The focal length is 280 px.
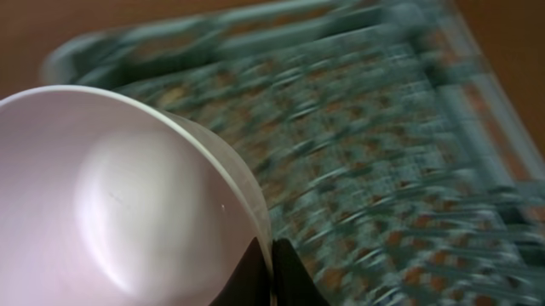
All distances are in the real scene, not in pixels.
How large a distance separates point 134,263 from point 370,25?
0.464 metres

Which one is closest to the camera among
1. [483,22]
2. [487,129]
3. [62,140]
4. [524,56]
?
[62,140]

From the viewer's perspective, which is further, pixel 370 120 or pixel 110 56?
pixel 370 120

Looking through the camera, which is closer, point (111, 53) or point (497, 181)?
point (111, 53)

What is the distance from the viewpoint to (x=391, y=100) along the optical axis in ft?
1.388

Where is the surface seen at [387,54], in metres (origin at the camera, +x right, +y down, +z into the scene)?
(0.190, -0.156, 0.442)

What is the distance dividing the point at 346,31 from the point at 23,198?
1.445 ft

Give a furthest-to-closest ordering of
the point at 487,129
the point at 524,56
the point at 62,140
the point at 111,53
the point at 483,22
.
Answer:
the point at 483,22
the point at 524,56
the point at 487,129
the point at 111,53
the point at 62,140

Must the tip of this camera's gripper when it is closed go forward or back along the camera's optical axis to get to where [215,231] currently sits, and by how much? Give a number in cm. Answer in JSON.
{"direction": "forward", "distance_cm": 3.1}

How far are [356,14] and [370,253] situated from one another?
0.337 m

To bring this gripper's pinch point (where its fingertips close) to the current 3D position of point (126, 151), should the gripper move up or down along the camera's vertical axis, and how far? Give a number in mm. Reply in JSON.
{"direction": "up", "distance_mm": 35}

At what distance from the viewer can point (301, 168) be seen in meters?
0.362

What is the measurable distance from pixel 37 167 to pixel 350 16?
415 mm

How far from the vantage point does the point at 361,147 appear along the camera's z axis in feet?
1.288

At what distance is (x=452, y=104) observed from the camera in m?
0.414

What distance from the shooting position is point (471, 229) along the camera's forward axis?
0.382 metres

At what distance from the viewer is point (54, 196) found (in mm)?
120

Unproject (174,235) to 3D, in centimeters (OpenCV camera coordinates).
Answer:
(-4.5, 3.9, 13.0)

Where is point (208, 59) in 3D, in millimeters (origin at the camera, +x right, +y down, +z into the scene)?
(-77, -116, 344)

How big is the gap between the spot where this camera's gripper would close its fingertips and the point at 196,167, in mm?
50

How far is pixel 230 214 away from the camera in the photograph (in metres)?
0.121

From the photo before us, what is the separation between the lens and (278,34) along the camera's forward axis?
0.363 m

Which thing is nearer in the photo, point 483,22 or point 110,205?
point 110,205

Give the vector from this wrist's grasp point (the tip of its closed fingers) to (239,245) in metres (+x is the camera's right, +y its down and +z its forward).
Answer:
(-0.013, 0.006, 0.025)

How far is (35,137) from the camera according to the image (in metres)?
0.102

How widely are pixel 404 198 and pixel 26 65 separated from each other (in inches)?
20.10

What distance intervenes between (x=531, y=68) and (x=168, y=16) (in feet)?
1.911
